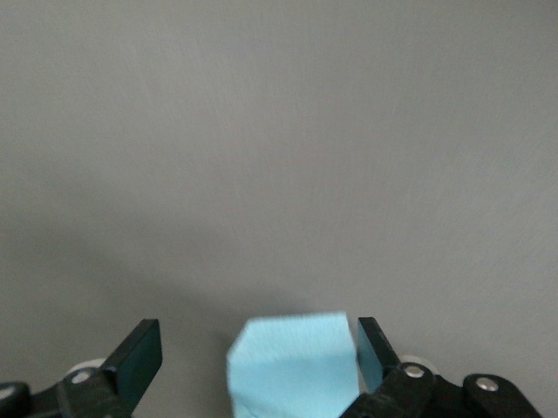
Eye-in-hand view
**Question:** How should I move, left or right, to get my gripper in line with the blue block?
**Answer:** Right

**Question:** Tell me how far into the scene the blue block sits, measured from the camera. Roughly is fine.
**Answer:** Roughly 18 centimetres

**Question:** Going by the picture from the wrist, should the gripper shift up or shift down to point at the blue block?
**Answer:** Down

